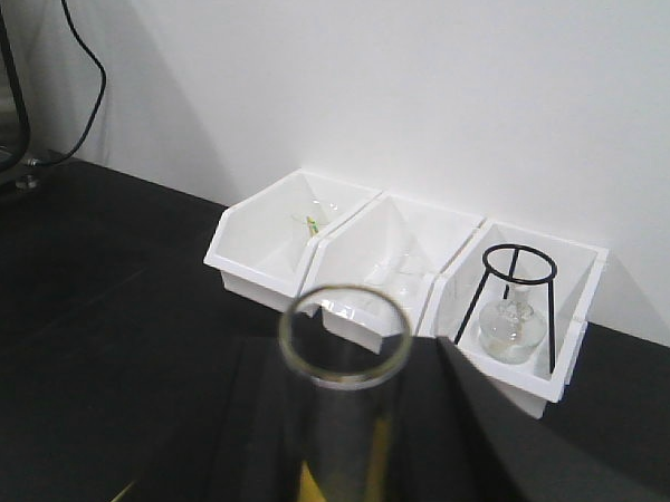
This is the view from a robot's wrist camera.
1. Kindly provide the distance between the spot at pixel (170, 131) and the spot at pixel (503, 465).
Options: 42.1 centimetres | 105.6 centimetres | 66.6 centimetres
105.6 centimetres
2. From the camera, how far is the spot at pixel (220, 192)?
Options: 204.4 centimetres | 53.6 centimetres | 104.6 centimetres
104.6 centimetres
3. what is distance between the spot at pixel (576, 244) and the spot at pixel (220, 192)
Options: 122.2 centimetres | 236.4 centimetres | 63.2 centimetres | 457.2 centimetres
63.2 centimetres
4. How far is the spot at pixel (386, 408) from me, looking through this camera?
Options: 13.0 centimetres | 8.9 centimetres | 4.2 centimetres | 6.1 centimetres
8.9 centimetres
5. How far away from the viewer does the spot at pixel (170, 131) sit?
Options: 104.2 centimetres | 228.0 centimetres
104.2 centimetres
6. Between the spot at pixel (576, 244) and the spot at pixel (503, 465), which is further from where the shot was taken?
Options: the spot at pixel (503, 465) | the spot at pixel (576, 244)
the spot at pixel (576, 244)
